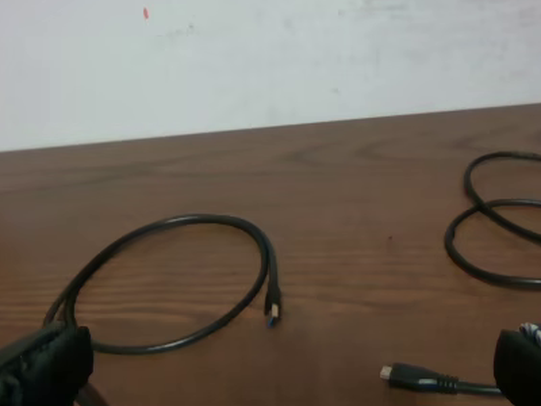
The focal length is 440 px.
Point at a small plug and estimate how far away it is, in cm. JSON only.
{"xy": [407, 376], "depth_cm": 26.9}
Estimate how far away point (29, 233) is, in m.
0.463
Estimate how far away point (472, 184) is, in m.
0.451
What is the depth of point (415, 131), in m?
0.567
